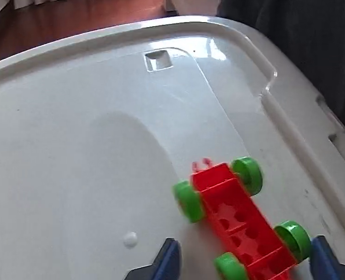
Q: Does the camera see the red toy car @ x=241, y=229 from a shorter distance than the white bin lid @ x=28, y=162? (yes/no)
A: yes
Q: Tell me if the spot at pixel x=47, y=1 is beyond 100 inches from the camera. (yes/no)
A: no
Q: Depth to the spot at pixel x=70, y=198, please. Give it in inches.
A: 5.9 inches
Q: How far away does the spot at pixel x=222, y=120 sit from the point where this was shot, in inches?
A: 7.1 inches
